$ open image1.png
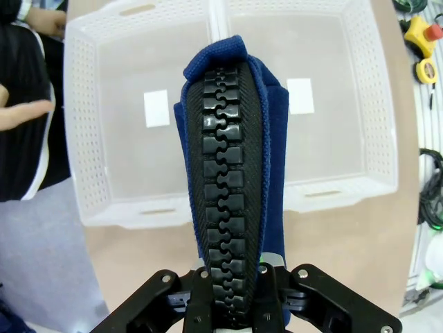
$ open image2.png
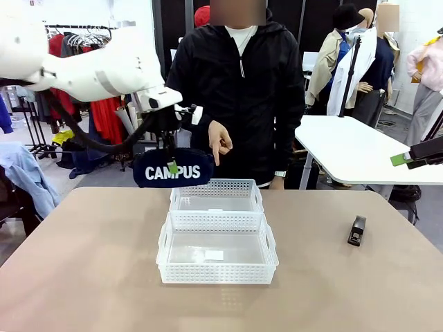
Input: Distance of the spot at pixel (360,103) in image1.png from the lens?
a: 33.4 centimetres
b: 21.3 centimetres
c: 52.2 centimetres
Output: a
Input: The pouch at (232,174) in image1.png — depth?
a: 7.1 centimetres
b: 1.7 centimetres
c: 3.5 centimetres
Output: a
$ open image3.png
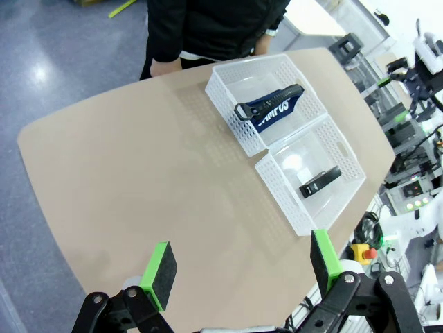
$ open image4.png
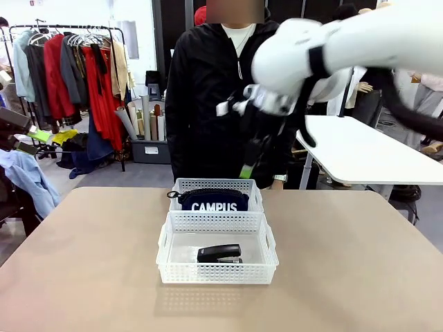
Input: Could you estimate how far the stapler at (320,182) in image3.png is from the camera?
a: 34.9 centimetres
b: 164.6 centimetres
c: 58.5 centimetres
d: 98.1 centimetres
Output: c
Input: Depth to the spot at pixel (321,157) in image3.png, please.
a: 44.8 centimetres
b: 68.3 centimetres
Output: b
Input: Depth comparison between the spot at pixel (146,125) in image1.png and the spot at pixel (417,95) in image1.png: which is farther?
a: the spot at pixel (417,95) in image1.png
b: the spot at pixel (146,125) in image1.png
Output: a
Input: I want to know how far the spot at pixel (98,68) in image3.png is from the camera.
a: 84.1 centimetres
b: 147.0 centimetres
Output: b
